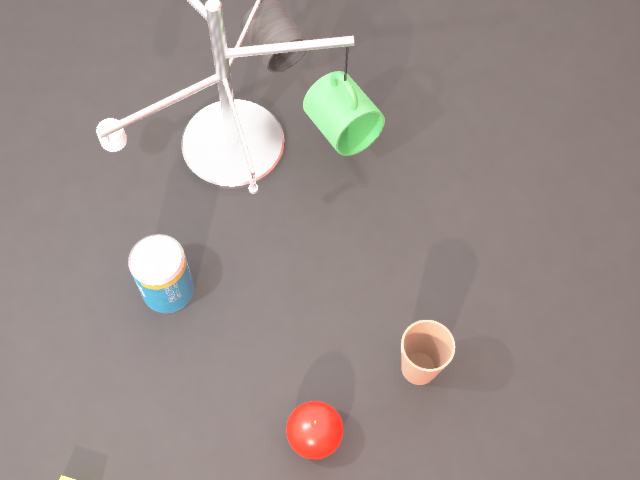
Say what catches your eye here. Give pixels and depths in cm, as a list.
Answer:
- cap (114,137): 111.3 cm
- cup (425,351): 114.8 cm

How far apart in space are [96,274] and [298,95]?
427 mm

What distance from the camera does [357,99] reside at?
1143 mm

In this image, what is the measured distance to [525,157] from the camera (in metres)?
1.30

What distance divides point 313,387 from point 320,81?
1.410ft

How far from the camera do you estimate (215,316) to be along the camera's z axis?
1178 millimetres

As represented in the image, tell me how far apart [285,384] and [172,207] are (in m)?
0.32

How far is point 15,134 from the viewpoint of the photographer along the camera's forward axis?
51.33 inches

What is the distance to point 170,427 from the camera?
3.637 feet

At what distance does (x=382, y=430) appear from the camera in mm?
1111

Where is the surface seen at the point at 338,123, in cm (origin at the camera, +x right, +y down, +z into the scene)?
(2.6, -16.2, 116.0)

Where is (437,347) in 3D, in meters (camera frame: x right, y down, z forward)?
(0.157, 0.144, 1.118)

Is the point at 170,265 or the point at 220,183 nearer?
the point at 170,265

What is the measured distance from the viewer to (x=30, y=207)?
4.096ft

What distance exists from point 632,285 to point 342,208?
43.6cm

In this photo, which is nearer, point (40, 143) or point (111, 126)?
point (111, 126)

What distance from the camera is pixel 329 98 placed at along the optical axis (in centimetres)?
117.5

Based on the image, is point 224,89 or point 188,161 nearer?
point 224,89
